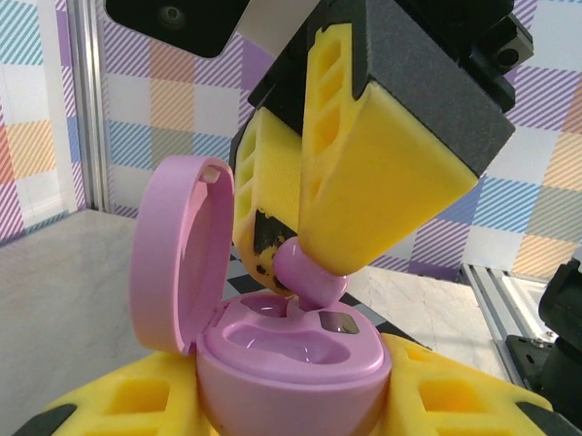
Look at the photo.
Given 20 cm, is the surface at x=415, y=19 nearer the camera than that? Yes
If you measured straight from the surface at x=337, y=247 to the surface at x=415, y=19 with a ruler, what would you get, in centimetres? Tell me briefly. My estimate is 7.2 cm.
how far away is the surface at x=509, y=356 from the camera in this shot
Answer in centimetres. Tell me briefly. I'd say 45.7 cm.
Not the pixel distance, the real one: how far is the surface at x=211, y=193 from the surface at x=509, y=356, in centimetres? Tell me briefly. 49.3 cm or so.
